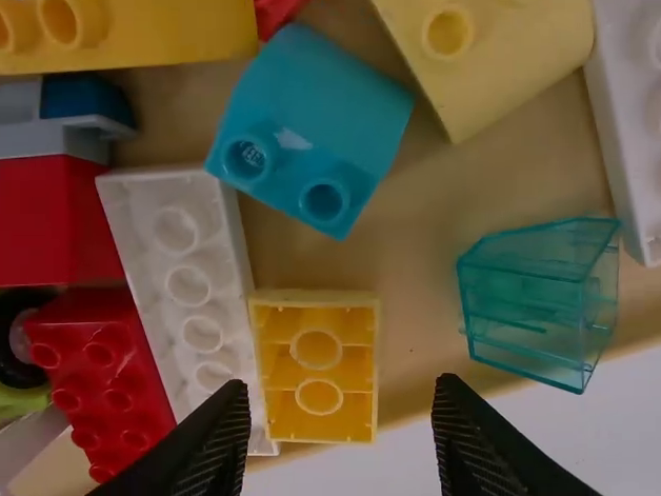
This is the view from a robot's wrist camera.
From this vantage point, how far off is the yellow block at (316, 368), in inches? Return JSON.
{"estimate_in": 4.4}
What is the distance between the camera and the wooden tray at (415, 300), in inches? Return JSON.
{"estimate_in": 4.8}
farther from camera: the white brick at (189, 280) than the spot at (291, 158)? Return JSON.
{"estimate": true}
